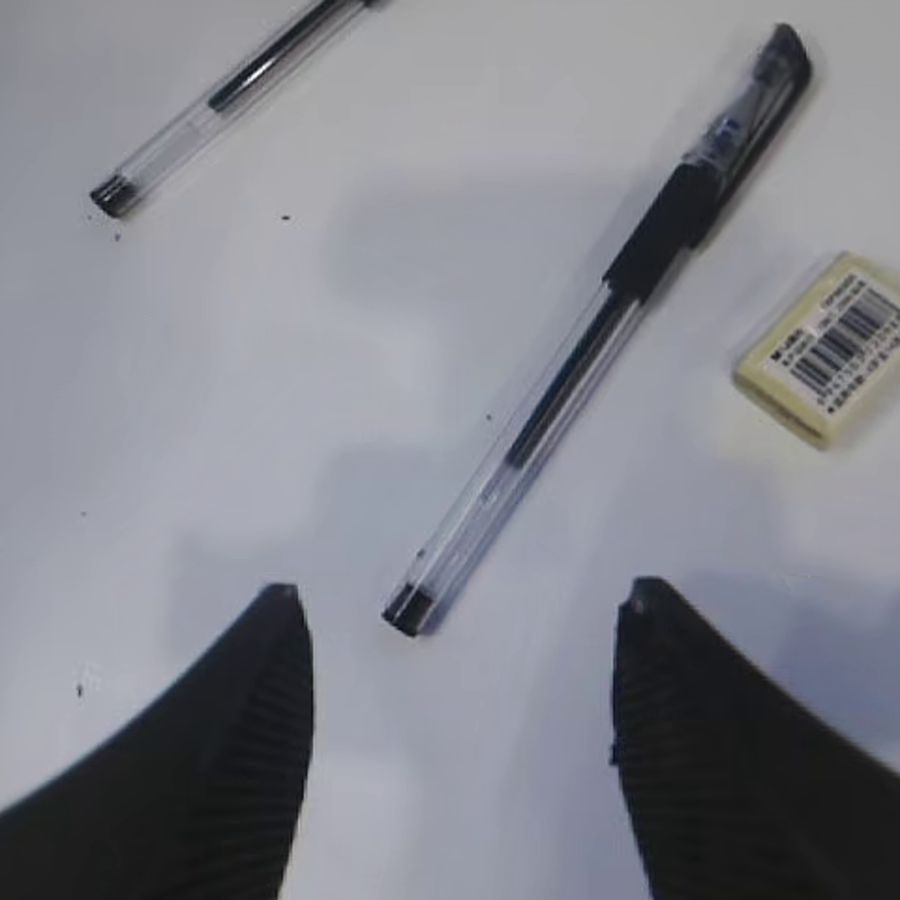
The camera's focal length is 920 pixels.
What is the full left/right, up/down, forward/back move of the jaws toward the eraser seen at (835, 345)? Answer in centimetres. Answer: 7.1 to the right; 1.4 up; 5.9 forward
